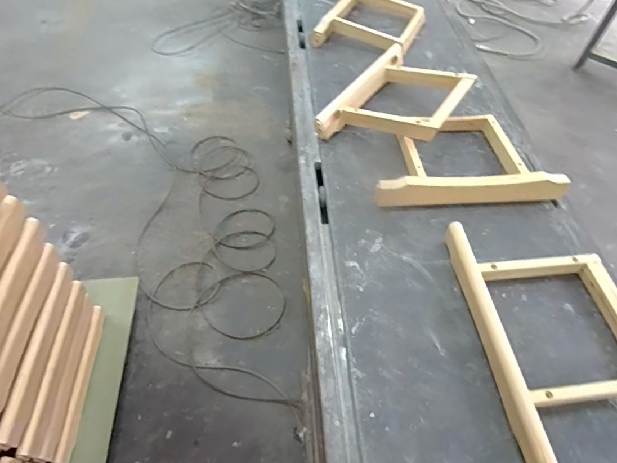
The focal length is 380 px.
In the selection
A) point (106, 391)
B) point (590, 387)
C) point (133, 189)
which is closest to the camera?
point (590, 387)

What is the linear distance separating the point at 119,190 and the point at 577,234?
6.491ft

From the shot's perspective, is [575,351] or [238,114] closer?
[575,351]

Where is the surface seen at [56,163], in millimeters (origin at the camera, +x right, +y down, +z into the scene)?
(-1317, -352, 2116)

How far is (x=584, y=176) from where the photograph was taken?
194.7 centimetres

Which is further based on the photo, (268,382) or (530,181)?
(268,382)

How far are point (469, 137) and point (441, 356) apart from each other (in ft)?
2.273

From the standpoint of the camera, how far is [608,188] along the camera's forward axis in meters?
1.911

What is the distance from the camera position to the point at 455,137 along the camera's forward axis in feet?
3.720

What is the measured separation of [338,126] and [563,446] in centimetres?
90.2

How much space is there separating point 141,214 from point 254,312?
0.779 meters

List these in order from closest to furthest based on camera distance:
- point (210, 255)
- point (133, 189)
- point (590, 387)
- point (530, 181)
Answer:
point (590, 387) → point (530, 181) → point (210, 255) → point (133, 189)

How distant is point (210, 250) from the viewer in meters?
1.763

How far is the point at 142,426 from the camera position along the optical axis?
4.372ft

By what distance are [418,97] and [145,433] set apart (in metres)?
1.417

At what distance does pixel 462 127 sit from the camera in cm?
113.5

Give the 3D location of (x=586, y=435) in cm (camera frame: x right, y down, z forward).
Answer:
(49.9, 36.4, 64.1)

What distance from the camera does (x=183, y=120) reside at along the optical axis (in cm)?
231.5

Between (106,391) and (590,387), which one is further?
(106,391)

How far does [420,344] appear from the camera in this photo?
750 mm

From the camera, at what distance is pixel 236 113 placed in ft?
7.634

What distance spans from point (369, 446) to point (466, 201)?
0.611 m

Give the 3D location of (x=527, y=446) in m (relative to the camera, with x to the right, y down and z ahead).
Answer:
(0.362, 0.354, 0.595)
